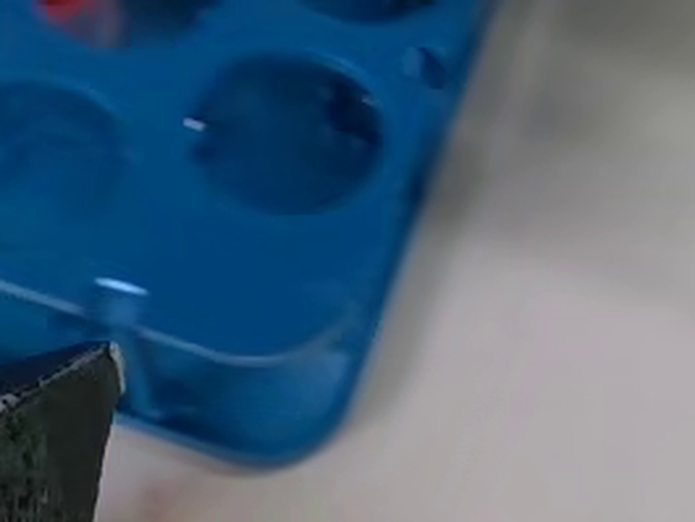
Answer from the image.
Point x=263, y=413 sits 168 mm from the camera.
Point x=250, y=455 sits 166 mm from the camera.
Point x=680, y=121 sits 203 mm from the camera.
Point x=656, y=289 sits 185 mm from the camera.
